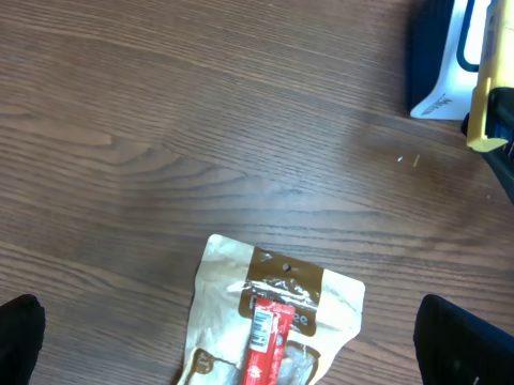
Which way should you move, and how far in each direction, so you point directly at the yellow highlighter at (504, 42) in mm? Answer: 168 millimeters to the right, 63 millimeters up
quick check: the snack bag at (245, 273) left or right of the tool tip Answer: right
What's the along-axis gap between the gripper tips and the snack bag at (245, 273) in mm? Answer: 182 millimeters
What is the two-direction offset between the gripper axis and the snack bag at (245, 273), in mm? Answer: 19 millimeters to the right, 133 millimeters down
